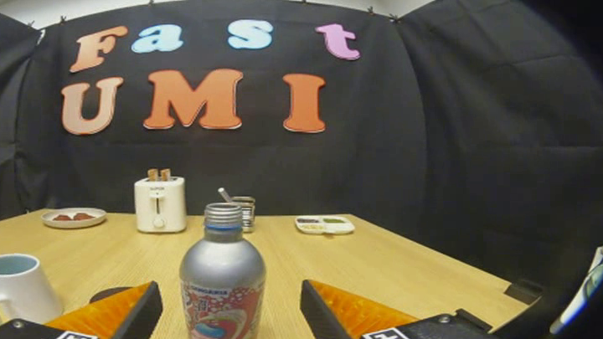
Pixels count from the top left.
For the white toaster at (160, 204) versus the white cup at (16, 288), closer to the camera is the white cup.
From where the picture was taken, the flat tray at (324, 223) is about 31.1 inches away.
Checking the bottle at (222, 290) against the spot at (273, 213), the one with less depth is the bottle at (222, 290).
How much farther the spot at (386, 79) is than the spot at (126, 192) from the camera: 7.8 inches.
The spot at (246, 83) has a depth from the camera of 36.3 inches.
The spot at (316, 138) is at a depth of 38.6 inches.
